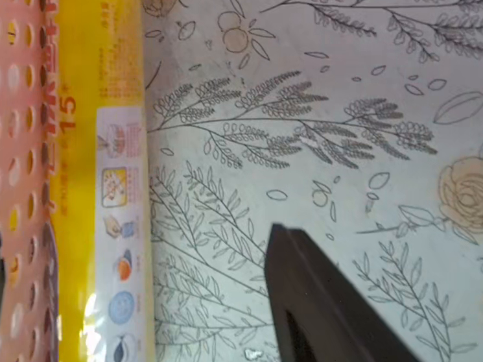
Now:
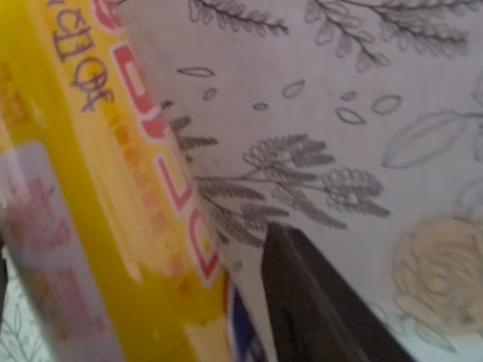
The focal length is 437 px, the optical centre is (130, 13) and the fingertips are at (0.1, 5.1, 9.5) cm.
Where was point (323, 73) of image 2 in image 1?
[398, 62]
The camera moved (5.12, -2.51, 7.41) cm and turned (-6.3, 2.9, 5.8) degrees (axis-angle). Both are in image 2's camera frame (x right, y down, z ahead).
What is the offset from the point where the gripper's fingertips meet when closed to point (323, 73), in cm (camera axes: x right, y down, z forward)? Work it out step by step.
In image 1: (398, 62)
Lens distortion: small
Without the rotation = (398, 62) rotated by (6.3, -2.9, -5.8) degrees = (369, -12)
Disparity in y = -12 - 73 = -85 px
Pixels from centre = -12 - 13 = -25 px
Depth = (focal length × move down - pixels from centre × move ahead) / disparity = (437 × (-2.51) - (-25) × 7.41) / (-85) = (-1096.87 - (-185.25)) / (-85) = -911.62 / (-85) = 10.7 cm
Right of the camera = (x - centre x) × depth / focal length = (323 - 130) × 10.7 / 437 = 4.7 cm
Down from the camera = (y - centre y) × depth / focal length = (73 - 13) × 10.7 / 437 = 1.5 cm
From the fingertips = (right, down, depth) - fingertips = (4.7, 1.5, 10.7) - (0.1, 5.1, 9.5) = (4.6, -3.6, 1.2) cm
Between the fingers? no
